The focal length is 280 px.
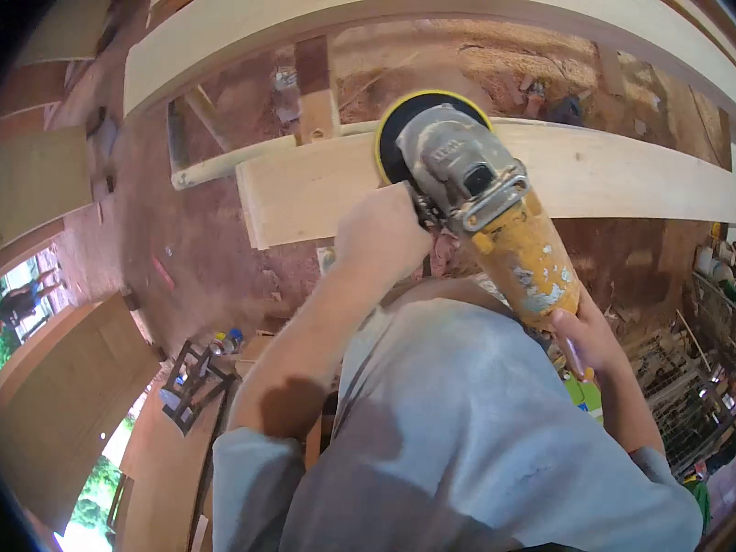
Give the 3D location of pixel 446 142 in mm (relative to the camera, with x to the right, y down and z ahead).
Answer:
(78, -138, 259)

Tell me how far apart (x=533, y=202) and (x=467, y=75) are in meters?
1.033

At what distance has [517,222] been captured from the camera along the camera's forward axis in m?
0.250

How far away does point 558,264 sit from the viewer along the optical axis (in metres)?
0.267

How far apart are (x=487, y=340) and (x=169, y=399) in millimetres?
1713

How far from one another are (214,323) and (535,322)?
1816 mm

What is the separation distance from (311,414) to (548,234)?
0.317 metres

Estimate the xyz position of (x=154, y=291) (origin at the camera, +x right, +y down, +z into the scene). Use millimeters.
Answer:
(-1489, 100, 1549)

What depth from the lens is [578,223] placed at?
1.166 metres

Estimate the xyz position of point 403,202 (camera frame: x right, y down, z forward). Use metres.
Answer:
(0.035, -0.073, 0.271)

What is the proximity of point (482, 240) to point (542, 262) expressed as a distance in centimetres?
7.4

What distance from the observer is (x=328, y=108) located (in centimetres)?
38.4

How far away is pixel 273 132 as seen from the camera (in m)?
1.065

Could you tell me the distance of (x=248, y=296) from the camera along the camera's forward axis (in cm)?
150.2

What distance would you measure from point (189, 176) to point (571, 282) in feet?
2.323

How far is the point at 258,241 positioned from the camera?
1.507 feet

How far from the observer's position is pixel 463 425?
0.185m

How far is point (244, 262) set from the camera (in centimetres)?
142.7
